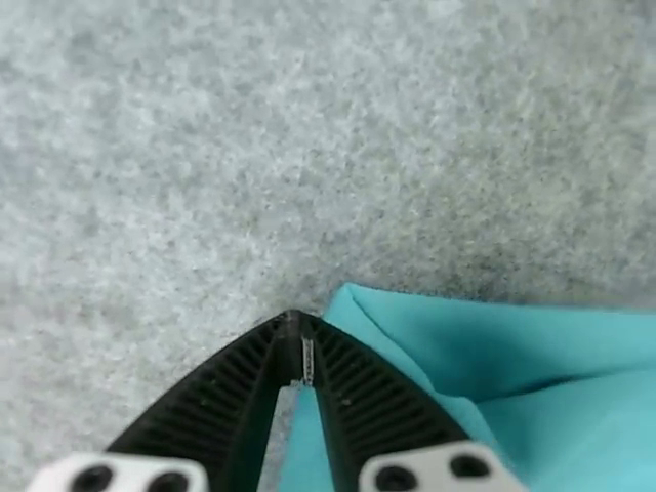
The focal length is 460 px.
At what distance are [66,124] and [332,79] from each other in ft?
0.212

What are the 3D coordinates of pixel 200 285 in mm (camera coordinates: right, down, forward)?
(-32, 12, 127)

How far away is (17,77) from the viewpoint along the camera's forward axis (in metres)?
0.108

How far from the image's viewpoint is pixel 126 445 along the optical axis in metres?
0.084

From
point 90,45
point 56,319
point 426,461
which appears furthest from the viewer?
point 56,319

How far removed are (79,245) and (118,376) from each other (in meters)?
0.040

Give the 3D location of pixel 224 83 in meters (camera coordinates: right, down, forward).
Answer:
(-0.022, -0.038, 0.111)

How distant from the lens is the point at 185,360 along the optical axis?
133mm

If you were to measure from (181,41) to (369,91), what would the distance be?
0.045 meters

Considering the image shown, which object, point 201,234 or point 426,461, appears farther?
point 201,234

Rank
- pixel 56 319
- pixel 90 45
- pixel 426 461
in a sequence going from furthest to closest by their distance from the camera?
pixel 56 319 → pixel 90 45 → pixel 426 461

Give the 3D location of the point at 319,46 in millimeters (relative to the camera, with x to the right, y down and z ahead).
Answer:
(1, -46, 110)

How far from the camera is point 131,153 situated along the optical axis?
0.376ft

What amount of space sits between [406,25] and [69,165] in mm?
88

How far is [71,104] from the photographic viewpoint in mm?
110

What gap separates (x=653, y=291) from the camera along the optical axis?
0.438 feet

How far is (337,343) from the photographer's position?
0.111 metres

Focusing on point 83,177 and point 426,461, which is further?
point 83,177

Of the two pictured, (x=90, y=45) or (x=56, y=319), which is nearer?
(x=90, y=45)

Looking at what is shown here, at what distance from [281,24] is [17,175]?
0.242 feet

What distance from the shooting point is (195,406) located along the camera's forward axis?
9.2 cm

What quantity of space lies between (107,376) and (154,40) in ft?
0.299

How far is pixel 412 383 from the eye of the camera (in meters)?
0.098
